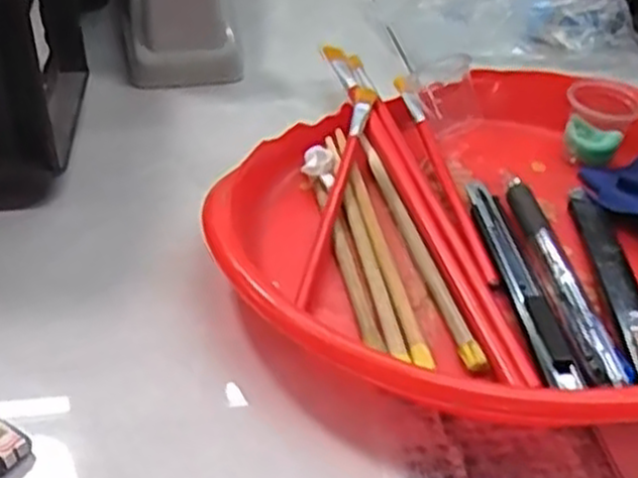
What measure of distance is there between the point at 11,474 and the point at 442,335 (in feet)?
0.543

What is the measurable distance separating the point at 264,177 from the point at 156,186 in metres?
0.065

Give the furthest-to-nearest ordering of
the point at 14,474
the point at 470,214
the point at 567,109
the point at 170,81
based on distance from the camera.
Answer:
the point at 170,81 → the point at 567,109 → the point at 470,214 → the point at 14,474

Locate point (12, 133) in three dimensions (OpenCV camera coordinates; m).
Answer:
(-0.145, -0.050, 0.373)

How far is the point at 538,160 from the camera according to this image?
0.420 meters

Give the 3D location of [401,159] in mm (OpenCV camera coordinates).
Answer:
(42, -40, 406)

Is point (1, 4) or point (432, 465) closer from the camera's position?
point (432, 465)

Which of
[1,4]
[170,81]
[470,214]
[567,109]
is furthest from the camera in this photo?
[170,81]

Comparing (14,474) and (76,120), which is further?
(76,120)

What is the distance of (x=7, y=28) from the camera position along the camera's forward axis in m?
0.343

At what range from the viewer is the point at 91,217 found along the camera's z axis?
385 millimetres

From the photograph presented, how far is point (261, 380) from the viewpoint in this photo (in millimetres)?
304

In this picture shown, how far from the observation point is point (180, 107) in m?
0.480

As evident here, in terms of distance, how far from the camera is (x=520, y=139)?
42.7 cm

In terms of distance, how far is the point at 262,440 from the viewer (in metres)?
0.279

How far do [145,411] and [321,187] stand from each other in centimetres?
14.8

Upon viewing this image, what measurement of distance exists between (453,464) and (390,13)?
1.064 feet

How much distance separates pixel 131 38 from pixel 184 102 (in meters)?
0.055

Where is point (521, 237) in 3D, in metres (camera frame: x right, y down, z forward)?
(0.089, -0.001, 0.353)

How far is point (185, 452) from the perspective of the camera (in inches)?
10.73

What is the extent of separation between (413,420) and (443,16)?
31.0 centimetres

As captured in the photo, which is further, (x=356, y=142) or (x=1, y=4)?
(x=356, y=142)

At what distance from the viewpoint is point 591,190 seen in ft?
1.292
